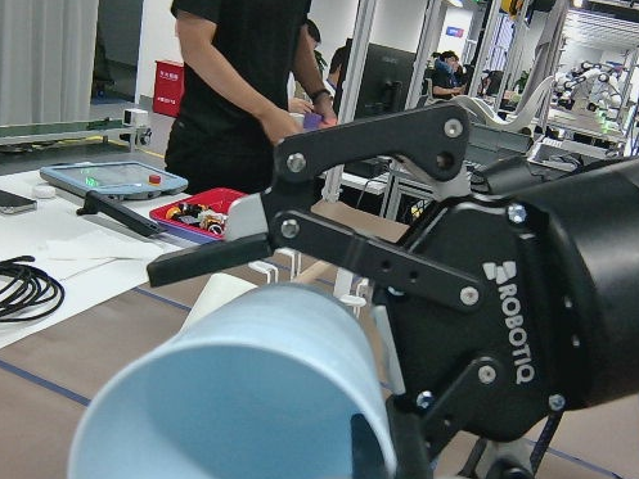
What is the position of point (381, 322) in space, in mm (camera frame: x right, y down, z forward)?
(19, 26, 186)

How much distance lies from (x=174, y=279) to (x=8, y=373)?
557mm

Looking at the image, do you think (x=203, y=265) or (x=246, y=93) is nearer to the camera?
(x=203, y=265)

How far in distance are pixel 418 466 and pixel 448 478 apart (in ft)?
0.089

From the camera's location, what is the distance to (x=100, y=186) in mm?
1391

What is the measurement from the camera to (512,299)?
186 millimetres

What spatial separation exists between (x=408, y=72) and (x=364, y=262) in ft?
7.043

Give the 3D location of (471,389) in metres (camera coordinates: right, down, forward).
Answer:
(0.047, 0.047, 0.183)

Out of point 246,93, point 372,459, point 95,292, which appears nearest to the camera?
point 372,459

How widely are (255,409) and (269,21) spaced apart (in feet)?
5.052

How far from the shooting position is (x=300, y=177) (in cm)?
17.9

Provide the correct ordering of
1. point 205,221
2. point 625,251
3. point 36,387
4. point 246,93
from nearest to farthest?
point 625,251 < point 36,387 < point 205,221 < point 246,93

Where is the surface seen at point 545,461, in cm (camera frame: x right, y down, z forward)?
(25.6, 25.2, 66.4)

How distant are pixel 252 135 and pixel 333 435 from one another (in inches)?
58.99

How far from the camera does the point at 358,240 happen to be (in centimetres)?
17.7

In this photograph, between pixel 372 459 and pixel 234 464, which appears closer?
pixel 372 459

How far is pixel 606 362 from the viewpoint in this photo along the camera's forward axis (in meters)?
0.167

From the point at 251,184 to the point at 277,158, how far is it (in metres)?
1.544

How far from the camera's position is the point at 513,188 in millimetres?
201

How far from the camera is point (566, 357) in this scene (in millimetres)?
181

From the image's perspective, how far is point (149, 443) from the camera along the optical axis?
0.164 meters

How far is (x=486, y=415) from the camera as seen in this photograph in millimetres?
190
